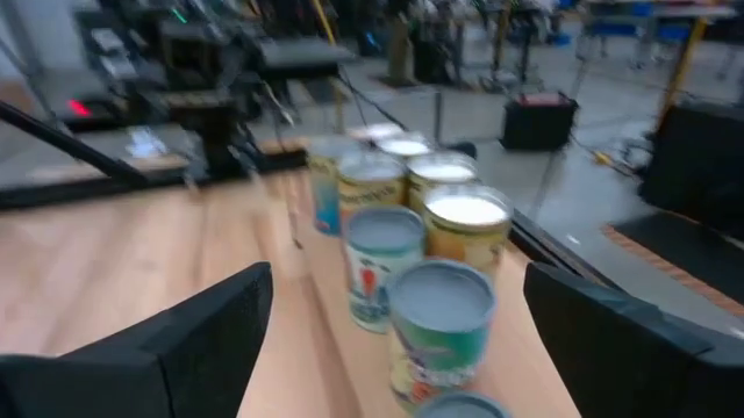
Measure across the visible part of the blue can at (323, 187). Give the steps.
Actual size ≈ 10.1 cm
Edge pixels: (315, 223), (337, 136)
Size in pixels = √((337 − 315)² + (223 − 136)²) = 90 px
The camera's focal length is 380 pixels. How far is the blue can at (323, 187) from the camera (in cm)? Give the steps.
Distance from the camera = focal length × actual size / size in pixels = 380 × 10.1 / 90 = 42.6 cm
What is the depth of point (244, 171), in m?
0.67
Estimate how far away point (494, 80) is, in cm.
416.1
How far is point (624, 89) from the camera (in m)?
4.11
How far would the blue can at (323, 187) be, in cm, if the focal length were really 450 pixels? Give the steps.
Distance from the camera = focal length × actual size / size in pixels = 450 × 10.1 / 90 = 50.5 cm
